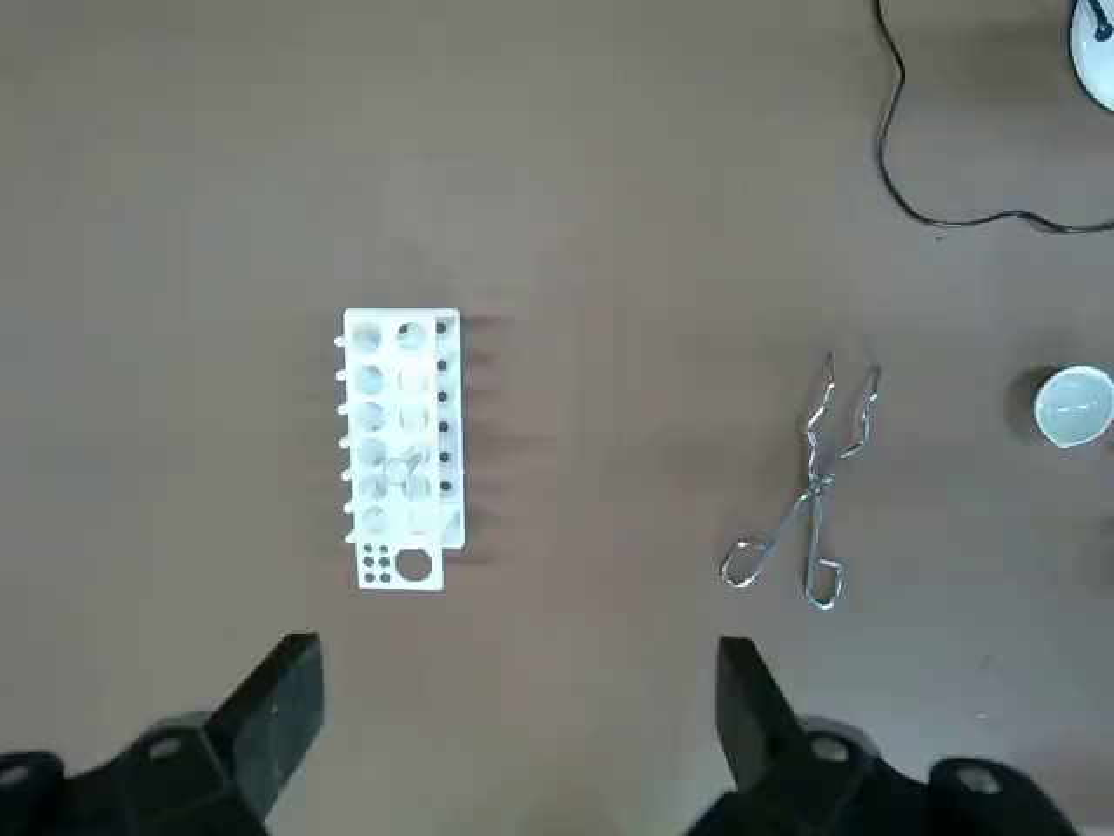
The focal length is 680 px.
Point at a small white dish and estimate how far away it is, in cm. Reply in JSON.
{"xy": [1073, 404], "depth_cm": 56.4}
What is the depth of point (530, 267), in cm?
58.3
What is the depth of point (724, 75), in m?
0.54
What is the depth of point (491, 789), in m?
0.70
